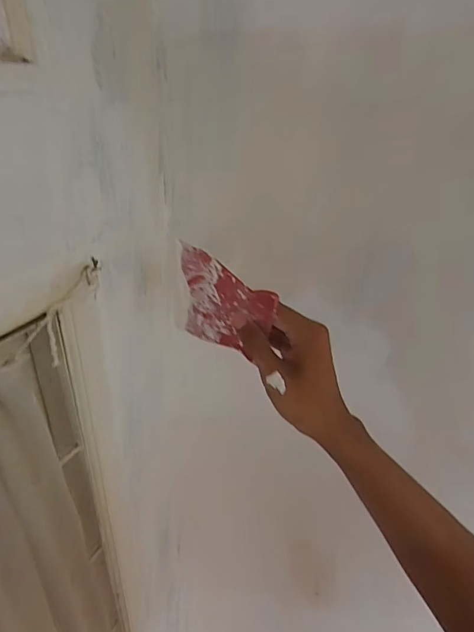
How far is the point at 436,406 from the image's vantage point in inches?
19.88

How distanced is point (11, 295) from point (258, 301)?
8.81 inches

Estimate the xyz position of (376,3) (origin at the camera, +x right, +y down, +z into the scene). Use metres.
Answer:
(0.117, -0.264, 0.348)

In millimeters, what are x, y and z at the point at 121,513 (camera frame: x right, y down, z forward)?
(-178, 303, 645)

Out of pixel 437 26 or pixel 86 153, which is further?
pixel 86 153

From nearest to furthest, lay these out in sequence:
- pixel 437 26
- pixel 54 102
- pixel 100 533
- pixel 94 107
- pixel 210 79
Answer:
1. pixel 437 26
2. pixel 54 102
3. pixel 94 107
4. pixel 210 79
5. pixel 100 533

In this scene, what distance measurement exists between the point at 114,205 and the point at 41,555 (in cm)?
38.5

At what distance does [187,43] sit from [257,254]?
243 mm

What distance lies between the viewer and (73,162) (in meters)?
0.396

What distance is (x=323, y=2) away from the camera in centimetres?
36.9

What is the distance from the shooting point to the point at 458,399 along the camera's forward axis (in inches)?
19.12

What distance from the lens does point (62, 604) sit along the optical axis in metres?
0.497

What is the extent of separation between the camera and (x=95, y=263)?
456mm

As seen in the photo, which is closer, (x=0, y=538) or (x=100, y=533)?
(x=0, y=538)

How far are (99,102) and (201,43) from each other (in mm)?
131

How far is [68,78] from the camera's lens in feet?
1.208

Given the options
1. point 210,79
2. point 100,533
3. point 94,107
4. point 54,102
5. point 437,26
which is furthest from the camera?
point 100,533

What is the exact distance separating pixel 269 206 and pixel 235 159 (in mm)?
66

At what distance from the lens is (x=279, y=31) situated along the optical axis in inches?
15.63

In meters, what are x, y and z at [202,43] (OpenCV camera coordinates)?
(-0.037, -0.293, 0.440)

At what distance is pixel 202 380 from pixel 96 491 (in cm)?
77.8

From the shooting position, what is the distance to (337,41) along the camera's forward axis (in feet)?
1.218
